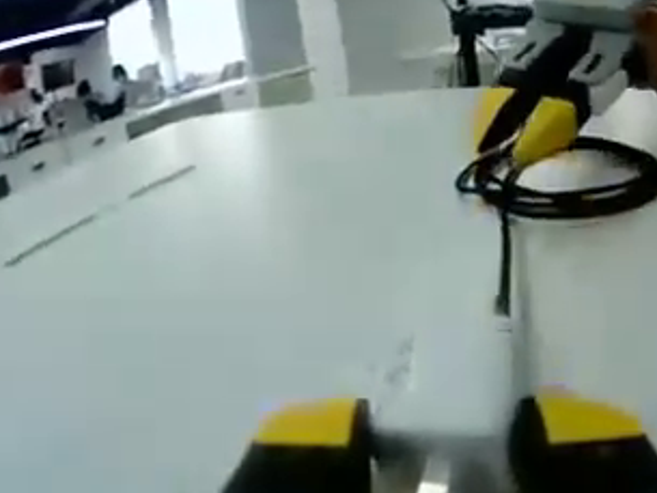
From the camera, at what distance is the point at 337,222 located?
32.1cm

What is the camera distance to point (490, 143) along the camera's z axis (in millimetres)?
258

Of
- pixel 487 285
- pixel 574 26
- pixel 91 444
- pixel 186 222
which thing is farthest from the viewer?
pixel 186 222

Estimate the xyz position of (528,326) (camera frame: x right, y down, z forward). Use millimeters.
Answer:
(80, 34, 170)

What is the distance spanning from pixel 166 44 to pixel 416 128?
6.42 metres

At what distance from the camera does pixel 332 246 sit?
0.29 m

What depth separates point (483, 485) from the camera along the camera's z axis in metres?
0.09

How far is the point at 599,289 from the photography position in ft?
0.57

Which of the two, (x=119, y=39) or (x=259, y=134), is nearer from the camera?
(x=259, y=134)

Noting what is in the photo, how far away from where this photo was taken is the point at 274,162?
53.1 centimetres

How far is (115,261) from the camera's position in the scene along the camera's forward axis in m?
0.35

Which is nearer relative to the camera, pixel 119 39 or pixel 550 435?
pixel 550 435

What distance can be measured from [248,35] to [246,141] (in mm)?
4720

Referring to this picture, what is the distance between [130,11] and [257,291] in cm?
738.1

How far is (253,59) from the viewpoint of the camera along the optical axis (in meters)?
4.91

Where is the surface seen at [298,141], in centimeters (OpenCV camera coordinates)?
(-4.5, -14.7, 63.0)

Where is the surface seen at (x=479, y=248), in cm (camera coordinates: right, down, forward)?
(8.3, 0.2, 24.0)

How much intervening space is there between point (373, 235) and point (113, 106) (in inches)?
141.78

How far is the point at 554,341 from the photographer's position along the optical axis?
0.16 meters

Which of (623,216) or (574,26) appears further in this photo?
(574,26)

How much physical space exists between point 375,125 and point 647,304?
0.51 metres

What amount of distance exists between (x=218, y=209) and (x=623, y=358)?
1.156 feet

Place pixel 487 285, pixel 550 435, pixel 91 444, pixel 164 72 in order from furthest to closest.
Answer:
pixel 164 72 → pixel 487 285 → pixel 91 444 → pixel 550 435
